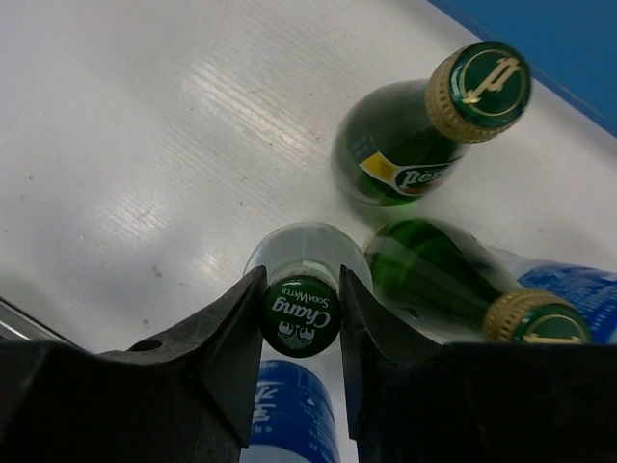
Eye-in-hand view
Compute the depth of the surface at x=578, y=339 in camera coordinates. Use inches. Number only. 4.4
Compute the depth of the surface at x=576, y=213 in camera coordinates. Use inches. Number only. 11.8
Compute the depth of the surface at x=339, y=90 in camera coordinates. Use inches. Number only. 11.3
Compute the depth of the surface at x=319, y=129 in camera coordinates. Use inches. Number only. 11.4
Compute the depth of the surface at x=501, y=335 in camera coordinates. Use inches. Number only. 4.8
